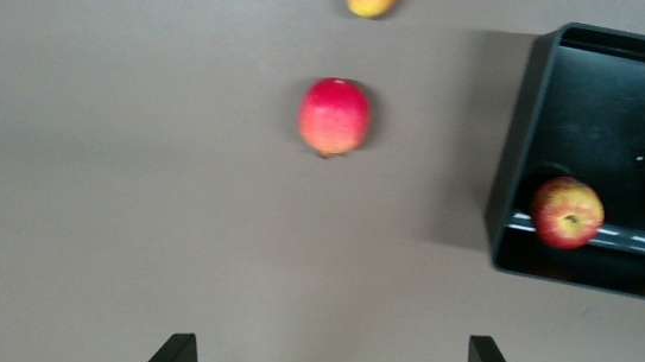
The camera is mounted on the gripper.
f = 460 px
The apple near (567, 209) — how much sideways and how much up or down to line up? A rough figure will do.
Right: 223 mm; up: 10 mm.

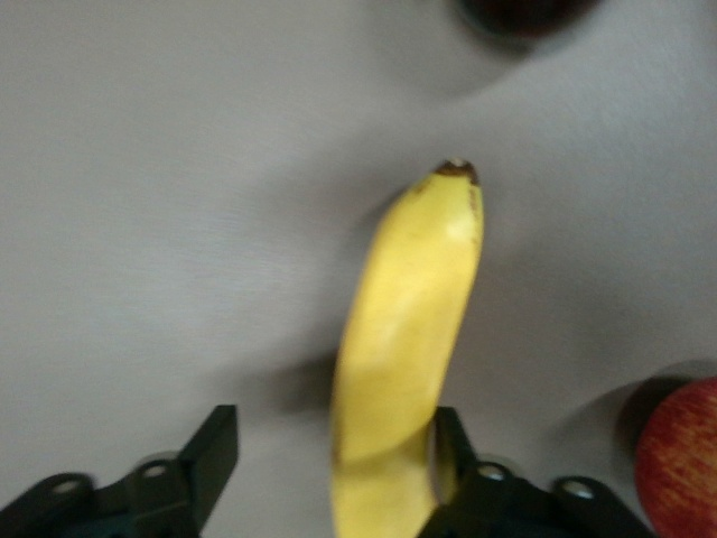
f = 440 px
The banana — how much sideways and how much up or down to line up? A rough figure will do.
Right: 23 mm; up: 47 mm.

